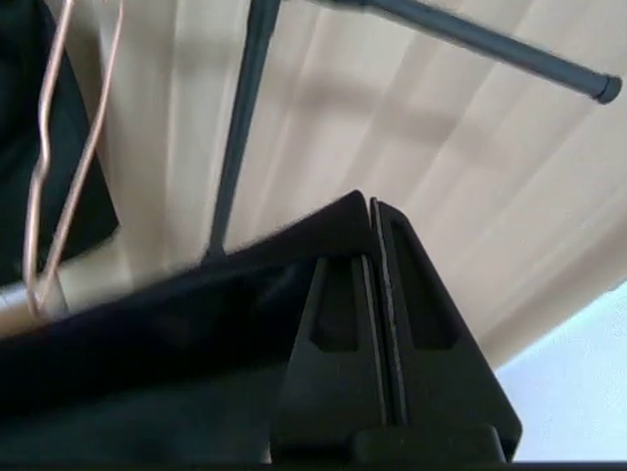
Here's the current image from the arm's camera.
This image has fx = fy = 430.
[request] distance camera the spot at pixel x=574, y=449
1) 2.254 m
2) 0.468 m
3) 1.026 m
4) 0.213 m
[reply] 3
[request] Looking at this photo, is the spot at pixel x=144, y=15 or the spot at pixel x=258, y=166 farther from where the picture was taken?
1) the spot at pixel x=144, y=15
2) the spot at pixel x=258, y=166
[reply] 2
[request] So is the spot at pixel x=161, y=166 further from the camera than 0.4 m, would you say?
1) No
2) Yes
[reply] 2
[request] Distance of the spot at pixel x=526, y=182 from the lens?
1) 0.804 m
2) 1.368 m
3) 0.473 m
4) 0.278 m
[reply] 1
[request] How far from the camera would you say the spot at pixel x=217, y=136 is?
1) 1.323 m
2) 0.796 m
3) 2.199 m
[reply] 2
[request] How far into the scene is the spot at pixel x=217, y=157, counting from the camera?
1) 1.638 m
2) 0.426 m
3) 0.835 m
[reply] 3
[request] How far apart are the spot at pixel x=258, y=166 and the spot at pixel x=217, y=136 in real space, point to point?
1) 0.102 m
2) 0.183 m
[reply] 1
